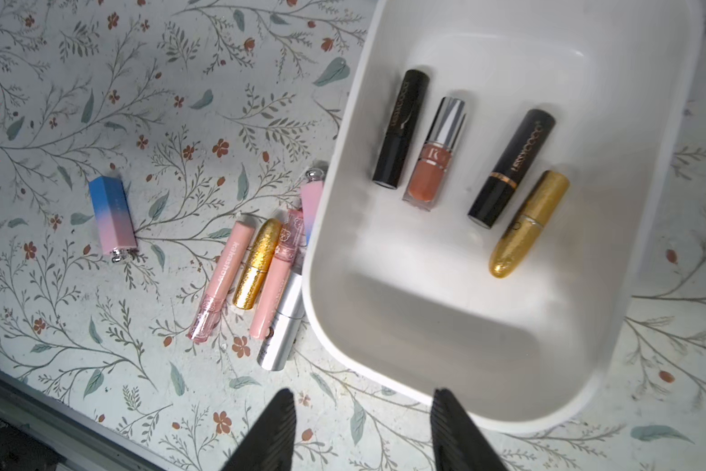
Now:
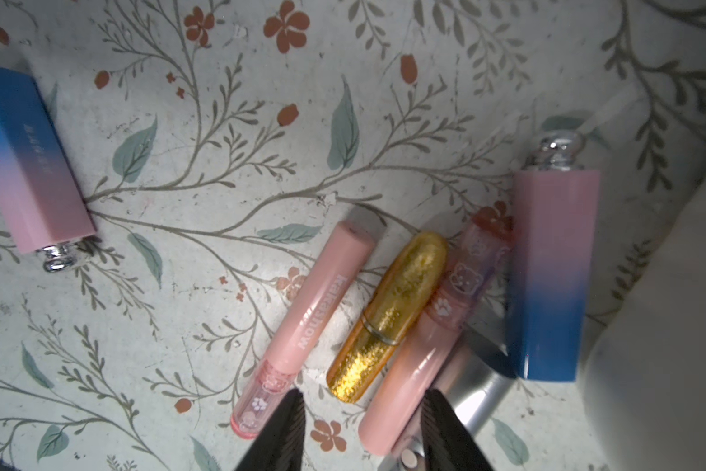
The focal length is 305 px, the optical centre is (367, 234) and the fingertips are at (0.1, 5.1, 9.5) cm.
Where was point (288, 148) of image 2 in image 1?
[221, 195]
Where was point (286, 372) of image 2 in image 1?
[215, 299]
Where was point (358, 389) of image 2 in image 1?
[247, 301]
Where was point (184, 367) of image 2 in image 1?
[170, 316]
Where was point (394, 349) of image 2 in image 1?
[263, 276]
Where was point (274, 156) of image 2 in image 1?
[215, 199]
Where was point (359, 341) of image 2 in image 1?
[247, 275]
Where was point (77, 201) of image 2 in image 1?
[131, 232]
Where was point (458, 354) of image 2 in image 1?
[288, 272]
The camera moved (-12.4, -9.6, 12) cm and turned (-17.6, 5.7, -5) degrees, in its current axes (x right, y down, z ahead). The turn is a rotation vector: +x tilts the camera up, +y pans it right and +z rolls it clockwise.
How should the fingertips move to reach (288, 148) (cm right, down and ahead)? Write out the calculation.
Same point in image 1: (221, 195)
Lens distortion: small
Corrected for the turn = (221, 195) rotated by (17.6, -5.7, 5) degrees = (173, 70)
Shift in x = 173 - 288 = -115 px
Pixels from centre = 173 - 367 = -194 px
Depth = (focal length · move right - pixels from centre · move ahead) / shift = (305 · (-12.4) - (-194) · 12) / (-115) = (-3782 - (-2328)) / (-115) = -1454 / (-115) = 12.6 cm
Right of the camera ≈ -3.3 cm
Down from the camera ≈ -3.3 cm
Offset = (right, down, depth) - fingertips = (-3.3, -3.3, 12.6) - (0.1, 5.1, 9.5) = (-3.4, -8.4, 3.1) cm
Would the fingertips close on that exact spot? no
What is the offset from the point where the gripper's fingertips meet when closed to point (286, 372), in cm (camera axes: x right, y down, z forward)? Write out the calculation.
Same point in image 1: (215, 299)
Lens distortion: small
Corrected for the turn = (215, 299) rotated by (17.6, -5.7, 5) degrees = (176, 190)
Shift in y = 190 - 372 = -182 px
Pixels from centre = 190 - 234 = -44 px
Depth = (focal length · move down - pixels from centre · move ahead) / shift = (305 · (-9.6) - (-44) · 12) / (-182) = (-2928 - (-528)) / (-182) = -2400 / (-182) = 13.2 cm
Right of the camera ≈ -3.5 cm
Down from the camera ≈ 5.6 cm
Offset = (right, down, depth) - fingertips = (-3.5, 5.6, 13.2) - (0.1, 5.1, 9.5) = (-3.6, 0.5, 3.7) cm
Would the fingertips close on that exact spot? no
